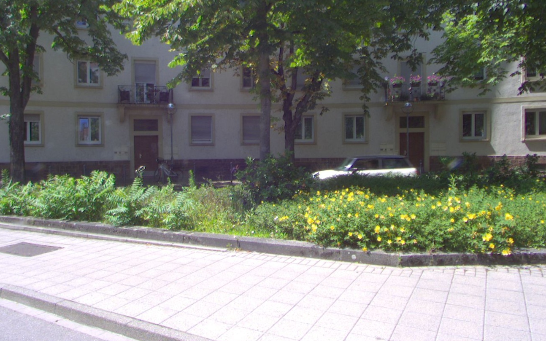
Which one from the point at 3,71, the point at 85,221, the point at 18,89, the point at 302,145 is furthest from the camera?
the point at 302,145

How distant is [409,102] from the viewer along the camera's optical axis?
77.5 feet

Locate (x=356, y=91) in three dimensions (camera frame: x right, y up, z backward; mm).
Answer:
(4806, 4432, -24679)

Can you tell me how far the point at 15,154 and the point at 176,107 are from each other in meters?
8.91

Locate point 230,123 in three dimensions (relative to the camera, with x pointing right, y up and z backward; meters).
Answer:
(-2.52, 2.64, -24.00)

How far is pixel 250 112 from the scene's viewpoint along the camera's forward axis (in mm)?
24192

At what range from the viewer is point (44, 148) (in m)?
20.5

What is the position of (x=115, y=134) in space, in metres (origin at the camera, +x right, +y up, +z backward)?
(-8.68, 1.92, -22.07)

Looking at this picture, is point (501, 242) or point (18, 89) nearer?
point (501, 242)

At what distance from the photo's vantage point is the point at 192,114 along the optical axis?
922 inches

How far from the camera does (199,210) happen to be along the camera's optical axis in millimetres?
7534

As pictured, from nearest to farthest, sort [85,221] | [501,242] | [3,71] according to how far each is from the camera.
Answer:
[501,242] < [85,221] < [3,71]

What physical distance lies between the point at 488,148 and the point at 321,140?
8.96 metres

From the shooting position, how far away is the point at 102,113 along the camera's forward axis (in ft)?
71.3

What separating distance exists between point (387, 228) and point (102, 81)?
20.2m

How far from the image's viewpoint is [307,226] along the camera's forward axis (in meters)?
5.91

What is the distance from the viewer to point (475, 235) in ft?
16.9

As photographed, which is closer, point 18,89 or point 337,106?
point 18,89

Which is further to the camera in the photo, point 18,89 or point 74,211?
point 18,89

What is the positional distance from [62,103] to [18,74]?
433cm

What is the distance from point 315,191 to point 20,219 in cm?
636

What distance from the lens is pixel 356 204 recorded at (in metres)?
5.75

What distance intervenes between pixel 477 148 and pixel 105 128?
2056 cm
